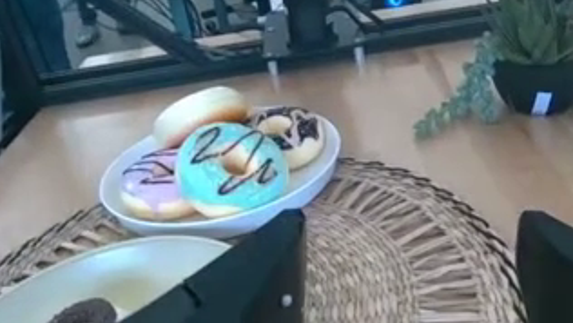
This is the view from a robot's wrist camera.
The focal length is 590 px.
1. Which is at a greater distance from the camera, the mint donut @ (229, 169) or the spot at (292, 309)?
the mint donut @ (229, 169)
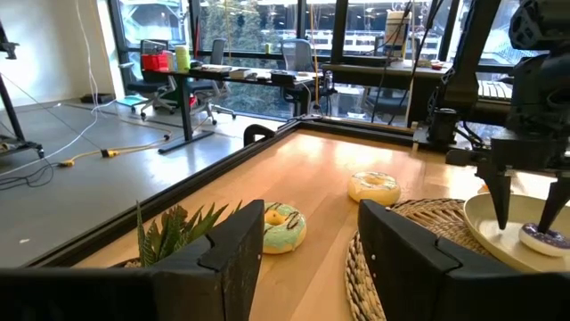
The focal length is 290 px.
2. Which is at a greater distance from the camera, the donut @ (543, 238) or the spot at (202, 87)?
the spot at (202, 87)
